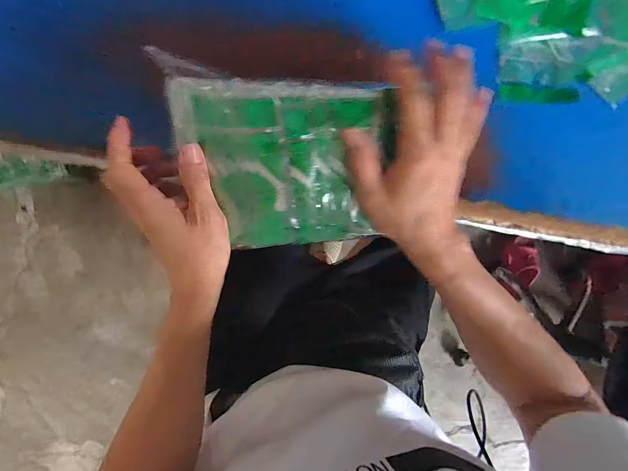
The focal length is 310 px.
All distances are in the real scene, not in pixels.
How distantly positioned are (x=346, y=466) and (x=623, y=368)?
0.701 m

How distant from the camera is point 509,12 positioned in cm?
37.2

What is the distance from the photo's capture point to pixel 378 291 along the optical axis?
576mm

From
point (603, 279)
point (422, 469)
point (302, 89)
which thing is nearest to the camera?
point (302, 89)

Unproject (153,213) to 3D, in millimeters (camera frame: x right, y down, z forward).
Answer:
(-127, -17, 244)

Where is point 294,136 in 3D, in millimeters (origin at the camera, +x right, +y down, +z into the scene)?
(-17, -83, 257)

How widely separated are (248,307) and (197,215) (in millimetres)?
216

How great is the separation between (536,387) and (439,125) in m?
0.280

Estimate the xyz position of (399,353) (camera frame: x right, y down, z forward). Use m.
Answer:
(0.124, 0.173, 0.449)

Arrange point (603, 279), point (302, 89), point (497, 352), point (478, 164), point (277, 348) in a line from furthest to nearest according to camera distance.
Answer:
point (603, 279) → point (277, 348) → point (478, 164) → point (497, 352) → point (302, 89)

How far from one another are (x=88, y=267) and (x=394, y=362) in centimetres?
106.1

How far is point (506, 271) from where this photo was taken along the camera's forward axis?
1152mm

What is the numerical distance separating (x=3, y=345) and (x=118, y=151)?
1.148 m

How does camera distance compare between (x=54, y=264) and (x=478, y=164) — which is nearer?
(x=478, y=164)

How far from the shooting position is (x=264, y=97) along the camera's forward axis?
0.809 ft

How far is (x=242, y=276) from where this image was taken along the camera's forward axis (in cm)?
44.2

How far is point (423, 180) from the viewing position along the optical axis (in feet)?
0.834

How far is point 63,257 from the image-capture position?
0.993 metres

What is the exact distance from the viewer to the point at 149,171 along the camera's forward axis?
29.8cm

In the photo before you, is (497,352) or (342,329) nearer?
(497,352)

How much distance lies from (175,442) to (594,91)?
0.650 m

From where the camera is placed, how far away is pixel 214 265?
0.271 m
